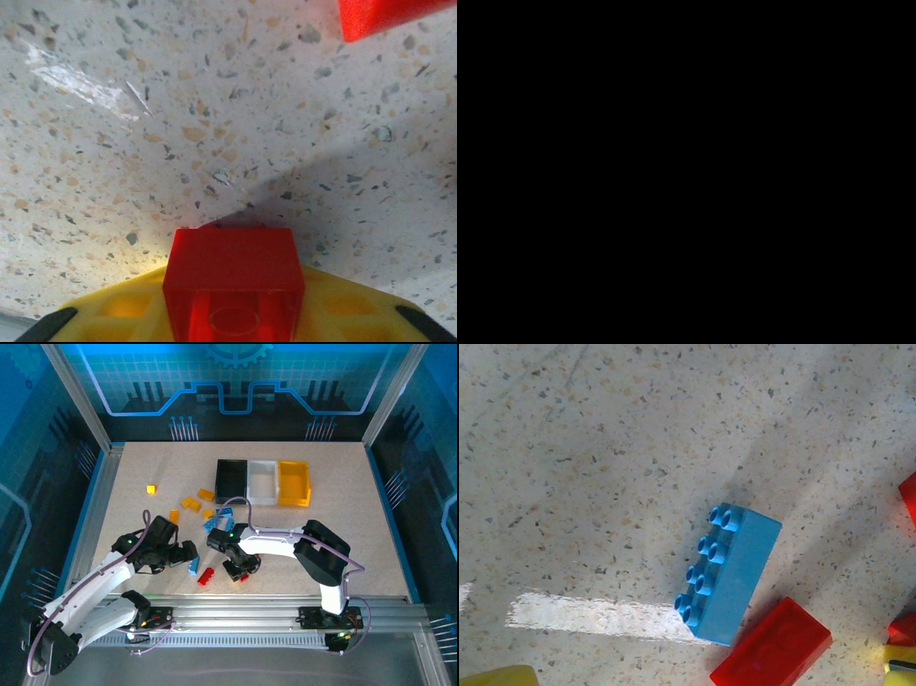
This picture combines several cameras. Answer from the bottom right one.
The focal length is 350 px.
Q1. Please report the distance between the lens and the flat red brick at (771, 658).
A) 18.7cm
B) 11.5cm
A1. A

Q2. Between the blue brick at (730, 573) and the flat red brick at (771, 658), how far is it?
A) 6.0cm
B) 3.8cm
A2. A

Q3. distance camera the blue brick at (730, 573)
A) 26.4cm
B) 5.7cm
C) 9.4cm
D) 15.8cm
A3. D

